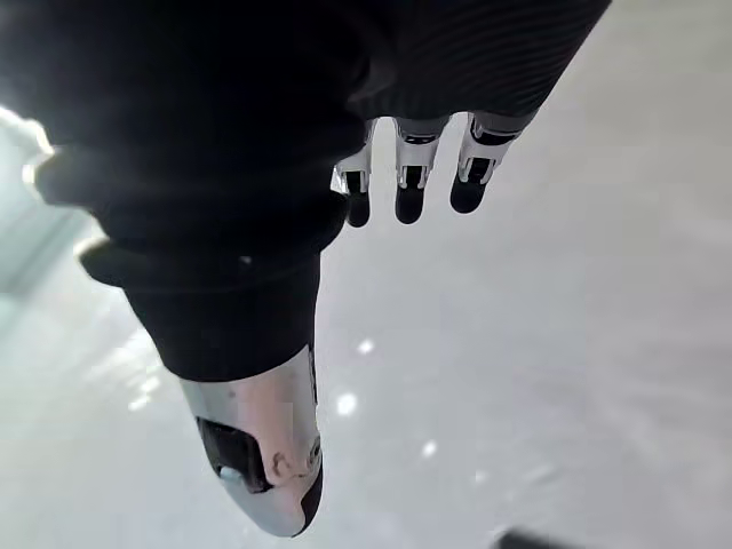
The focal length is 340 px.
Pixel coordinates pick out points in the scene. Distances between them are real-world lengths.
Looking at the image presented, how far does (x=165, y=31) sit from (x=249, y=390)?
0.053m

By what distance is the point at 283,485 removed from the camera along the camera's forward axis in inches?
2.94

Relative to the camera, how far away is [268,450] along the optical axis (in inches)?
2.75

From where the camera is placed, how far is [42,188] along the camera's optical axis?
48mm

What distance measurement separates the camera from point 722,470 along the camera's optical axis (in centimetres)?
14.2

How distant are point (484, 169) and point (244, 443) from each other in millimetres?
133

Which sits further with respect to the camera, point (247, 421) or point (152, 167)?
point (247, 421)

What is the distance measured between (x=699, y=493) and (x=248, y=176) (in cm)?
21.2

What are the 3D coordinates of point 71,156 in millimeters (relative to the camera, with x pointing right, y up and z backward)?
(-38, 17, -45)

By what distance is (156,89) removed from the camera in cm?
4.0

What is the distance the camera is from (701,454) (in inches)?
5.84

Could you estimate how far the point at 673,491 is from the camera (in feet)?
0.481

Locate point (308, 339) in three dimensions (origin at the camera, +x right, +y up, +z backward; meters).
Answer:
(-0.010, -0.010, -0.070)

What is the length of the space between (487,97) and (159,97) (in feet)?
0.180

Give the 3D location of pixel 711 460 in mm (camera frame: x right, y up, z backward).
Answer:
(154, -75, -146)

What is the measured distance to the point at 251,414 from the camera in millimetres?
66

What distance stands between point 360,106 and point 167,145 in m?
0.029

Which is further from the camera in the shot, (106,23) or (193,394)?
(193,394)

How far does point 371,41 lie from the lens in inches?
1.83

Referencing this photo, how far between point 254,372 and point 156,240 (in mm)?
27
